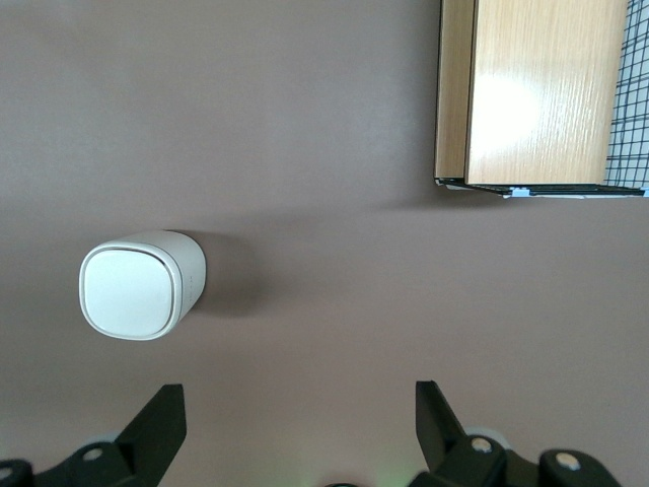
What distance separates the spot at pixel (x=527, y=294) from the camera in inches? Round it. Just the number.
25
Between the spot at pixel (x=520, y=64) and the spot at pixel (x=266, y=439), what's closest to the camera?
spot at pixel (x=520, y=64)
So how far away from us is the spot at pixel (x=104, y=50) in this picture in inches? Round it. Just the number.
22
